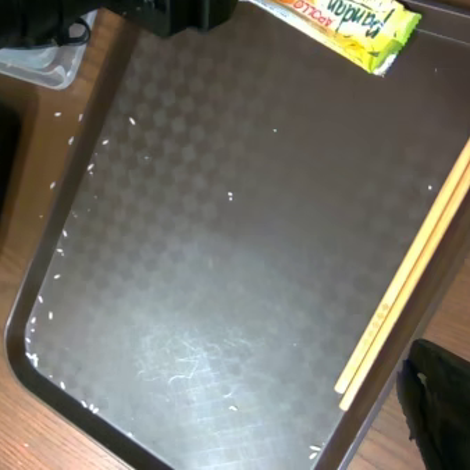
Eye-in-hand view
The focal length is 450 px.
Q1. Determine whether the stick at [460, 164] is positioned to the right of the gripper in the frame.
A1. yep

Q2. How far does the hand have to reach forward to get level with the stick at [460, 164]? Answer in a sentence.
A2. The forward distance from the fingertips along the gripper's axis to the stick at [460, 164] is 213mm.

